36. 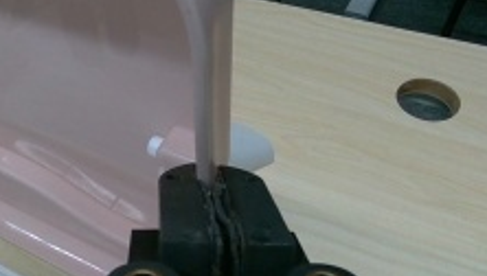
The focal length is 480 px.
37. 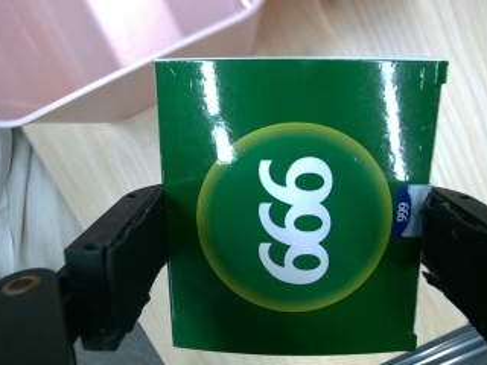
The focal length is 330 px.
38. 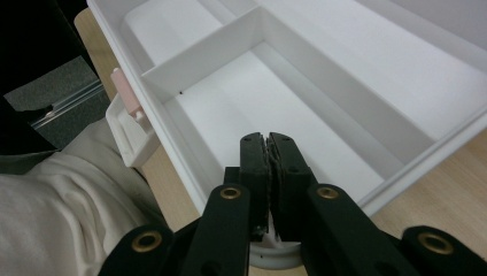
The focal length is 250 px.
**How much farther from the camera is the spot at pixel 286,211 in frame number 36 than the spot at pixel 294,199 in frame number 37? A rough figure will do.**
0.27 m.

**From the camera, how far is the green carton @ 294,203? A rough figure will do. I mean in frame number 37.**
0.09 m.

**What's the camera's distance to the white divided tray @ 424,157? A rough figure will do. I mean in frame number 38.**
0.08 m.

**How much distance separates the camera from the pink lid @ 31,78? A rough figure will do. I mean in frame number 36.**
0.17 m.

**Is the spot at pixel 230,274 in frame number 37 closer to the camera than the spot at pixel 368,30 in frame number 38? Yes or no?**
Yes.

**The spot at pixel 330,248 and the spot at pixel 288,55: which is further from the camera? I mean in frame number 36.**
The spot at pixel 288,55.

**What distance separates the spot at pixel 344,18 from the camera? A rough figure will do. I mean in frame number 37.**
0.27 m.

